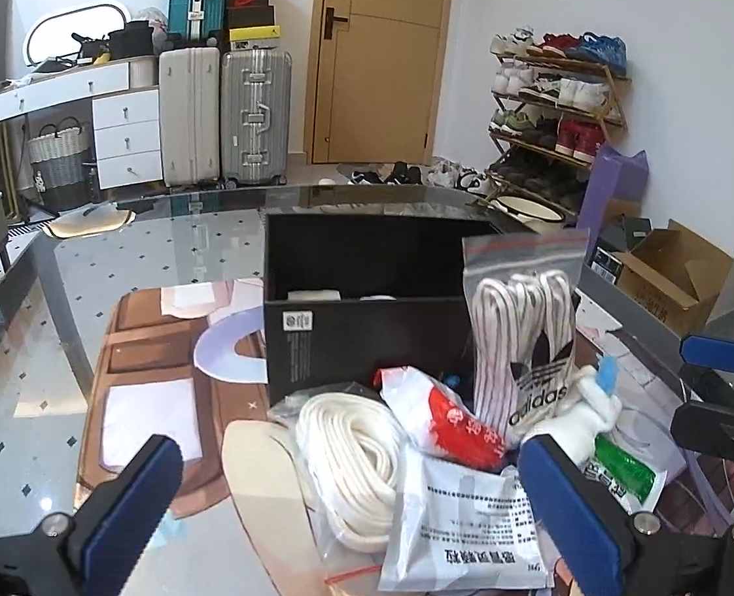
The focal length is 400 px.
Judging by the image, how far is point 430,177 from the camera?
2.317 m

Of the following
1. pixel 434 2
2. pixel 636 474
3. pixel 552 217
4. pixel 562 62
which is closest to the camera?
pixel 636 474

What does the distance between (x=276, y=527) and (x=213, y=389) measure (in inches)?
3.87

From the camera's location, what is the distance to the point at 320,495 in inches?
5.81

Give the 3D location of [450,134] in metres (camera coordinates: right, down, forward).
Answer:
(0.587, -1.145, 2.615)

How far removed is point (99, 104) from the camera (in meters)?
1.457

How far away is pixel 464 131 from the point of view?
2.472 meters

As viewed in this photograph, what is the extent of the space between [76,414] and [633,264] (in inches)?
56.86

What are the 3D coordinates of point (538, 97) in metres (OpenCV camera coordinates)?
(0.756, -0.893, 1.500)

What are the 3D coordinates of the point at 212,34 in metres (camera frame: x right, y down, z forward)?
(-0.731, -1.304, 1.549)

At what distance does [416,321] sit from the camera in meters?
0.190

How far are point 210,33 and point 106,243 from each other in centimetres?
174.0

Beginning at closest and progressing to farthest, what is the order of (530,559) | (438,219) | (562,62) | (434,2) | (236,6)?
(530,559) → (438,219) → (562,62) → (236,6) → (434,2)

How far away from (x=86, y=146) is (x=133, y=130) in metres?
0.288

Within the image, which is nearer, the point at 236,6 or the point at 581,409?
the point at 581,409

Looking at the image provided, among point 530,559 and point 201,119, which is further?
point 201,119

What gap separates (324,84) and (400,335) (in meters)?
2.537

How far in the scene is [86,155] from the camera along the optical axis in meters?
1.594

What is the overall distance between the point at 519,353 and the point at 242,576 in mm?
158

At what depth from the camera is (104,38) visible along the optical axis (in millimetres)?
1426

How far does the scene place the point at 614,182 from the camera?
1.267 meters

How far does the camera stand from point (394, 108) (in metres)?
2.559

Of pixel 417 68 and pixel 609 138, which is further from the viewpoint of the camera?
pixel 417 68
